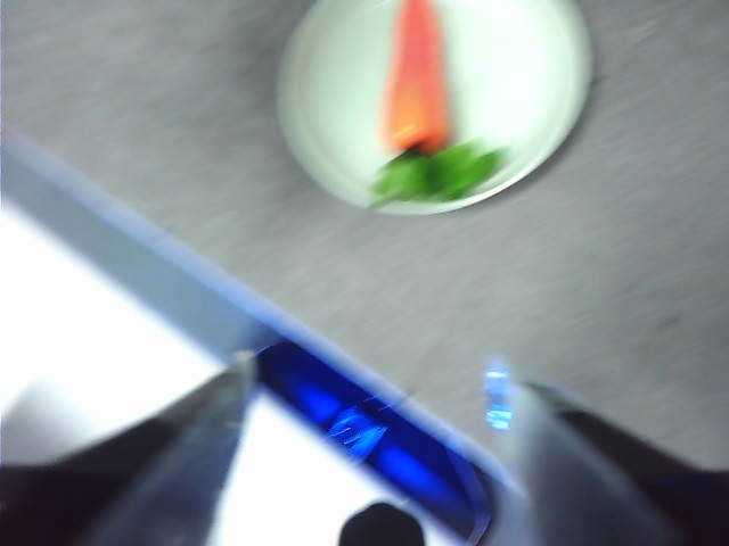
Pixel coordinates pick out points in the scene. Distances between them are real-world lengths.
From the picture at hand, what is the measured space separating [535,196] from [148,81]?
319mm

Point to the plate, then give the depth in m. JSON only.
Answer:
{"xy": [513, 80], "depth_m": 0.351}

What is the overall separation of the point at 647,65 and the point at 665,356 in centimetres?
18.9

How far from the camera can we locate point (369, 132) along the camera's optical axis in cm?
36.4

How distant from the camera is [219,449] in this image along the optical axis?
0.11 m

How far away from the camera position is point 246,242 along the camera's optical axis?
371mm

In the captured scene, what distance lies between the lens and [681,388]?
0.957 ft

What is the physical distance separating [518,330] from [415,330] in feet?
0.21

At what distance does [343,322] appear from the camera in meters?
0.34

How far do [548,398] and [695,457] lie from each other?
0.777 feet

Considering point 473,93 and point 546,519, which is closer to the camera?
point 546,519

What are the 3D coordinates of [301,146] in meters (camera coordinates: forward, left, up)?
(0.377, 0.053, 0.092)

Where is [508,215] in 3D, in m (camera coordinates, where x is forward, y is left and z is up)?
(0.335, -0.088, 0.037)

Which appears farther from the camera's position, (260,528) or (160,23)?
(160,23)

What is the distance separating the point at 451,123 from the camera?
356mm

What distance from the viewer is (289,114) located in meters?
0.38

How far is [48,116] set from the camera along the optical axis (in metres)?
0.43

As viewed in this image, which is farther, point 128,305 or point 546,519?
point 128,305
